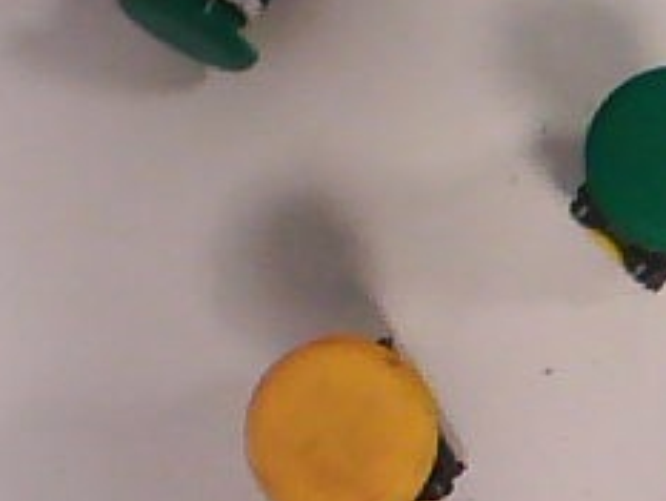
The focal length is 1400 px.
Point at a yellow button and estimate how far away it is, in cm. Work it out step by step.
Location: (338, 413)
Opposite edges: (250, 403), (432, 464)
Size in the image = sqrt((432 - 250)^2 + (464 - 403)^2) = 192 px
Physical size: about 3.8 cm
Distance from the camera = focal length * physical size / size in the image = 1400 * 3.8 / 192 = 27.7 cm
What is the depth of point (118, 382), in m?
0.359
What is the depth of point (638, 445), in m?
0.340
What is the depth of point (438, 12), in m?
0.360
